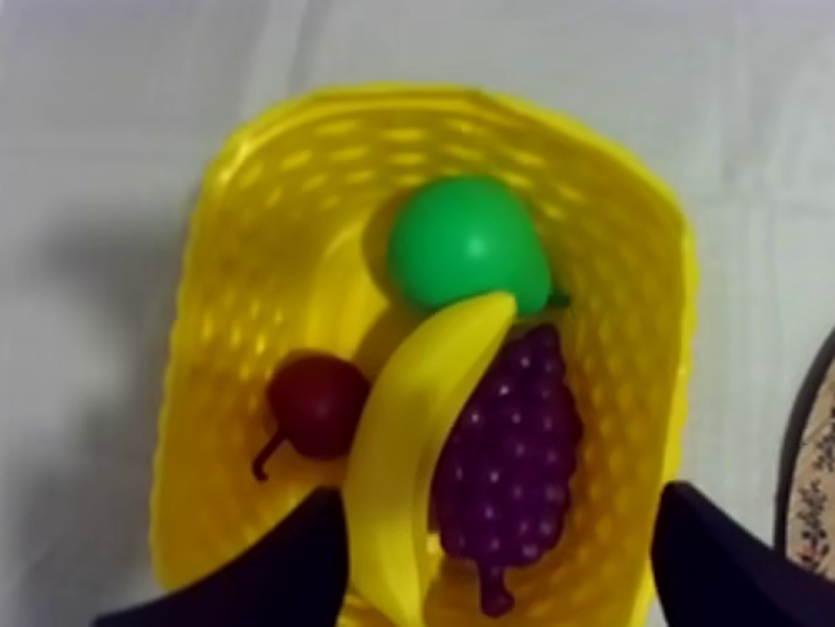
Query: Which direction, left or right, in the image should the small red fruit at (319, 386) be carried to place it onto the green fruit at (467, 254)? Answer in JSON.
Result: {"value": "right"}
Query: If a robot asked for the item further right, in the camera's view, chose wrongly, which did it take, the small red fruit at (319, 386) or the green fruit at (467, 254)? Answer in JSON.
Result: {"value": "the small red fruit"}
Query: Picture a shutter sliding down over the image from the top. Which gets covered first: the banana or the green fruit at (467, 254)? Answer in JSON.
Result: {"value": "the green fruit"}
